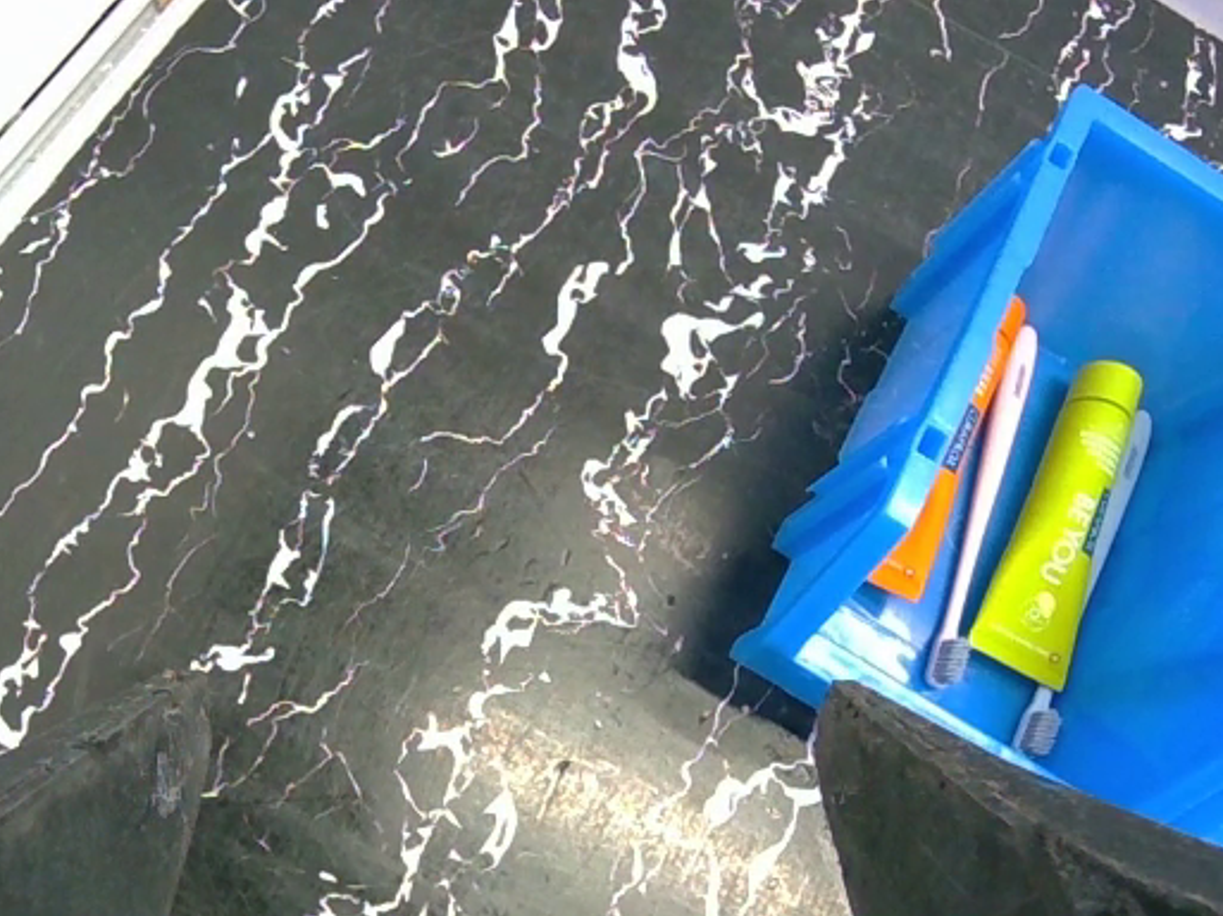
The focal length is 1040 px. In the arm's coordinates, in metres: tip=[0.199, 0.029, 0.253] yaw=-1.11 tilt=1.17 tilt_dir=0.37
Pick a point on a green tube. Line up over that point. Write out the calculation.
Green tube: at (1031, 611)
Where the gripper would land: (379, 806)
Error right in the picture: about 0.265 m
Error up in the picture: about 0.083 m
Picture right, in the arm's axes = (cos(yaw), sin(yaw)) = (cos(-1.11), sin(-1.11)) = (0.445, -0.896)
Picture up, in the arm's axes = (-sin(yaw), cos(yaw)) = (0.896, 0.445)
Move = error right * picture right + error up * picture up = 0.265 * (0.445, -0.896) + 0.083 * (0.896, 0.445) = (0.192, -0.201) m
Target = tip + move = (0.199, 0.029) + (0.192, -0.201) = (0.391, -0.172) m
Distance to move = sqrt(0.192^2 + (-0.201)^2) = 0.278 m
Lined up already (within 0.02 m)? 0.278 >= 0.02, so no
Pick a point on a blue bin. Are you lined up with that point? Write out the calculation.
Blue bin: at (1171, 277)
Where the gripper would land: (379, 806)
Error right in the picture: about 0.307 m
Error up in the picture: about 0.213 m
Picture right, in the arm's axes = (cos(yaw), sin(yaw)) = (cos(-1.11), sin(-1.11)) = (0.445, -0.896)
Picture up, in the arm's axes = (-sin(yaw), cos(yaw)) = (0.896, 0.445)
Move = error right * picture right + error up * picture up = 0.307 * (0.445, -0.896) + 0.213 * (0.896, 0.445) = (0.327, -0.180) m
Target = tip + move = (0.199, 0.029) + (0.327, -0.180) = (0.526, -0.151) m
Distance to move = sqrt(0.327^2 + (-0.180)^2) = 0.373 m
Lined up (within 0.02 m)? 0.373 >= 0.02, so no
